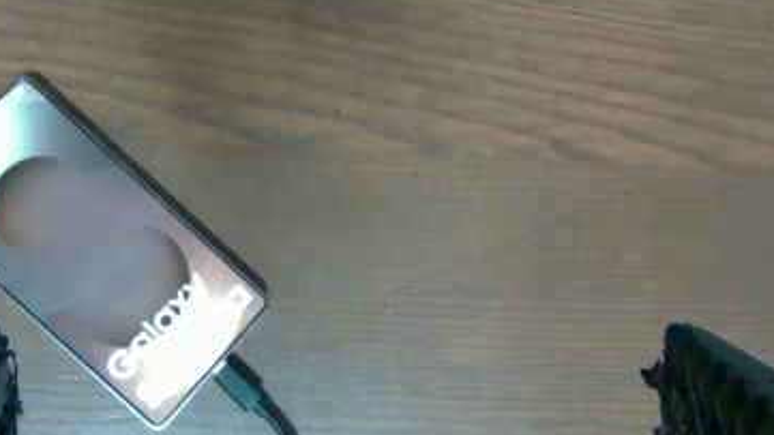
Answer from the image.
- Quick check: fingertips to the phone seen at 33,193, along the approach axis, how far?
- 208 mm
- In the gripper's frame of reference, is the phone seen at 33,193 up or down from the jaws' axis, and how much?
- down: 104 mm
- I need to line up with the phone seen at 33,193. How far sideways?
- left: 152 mm
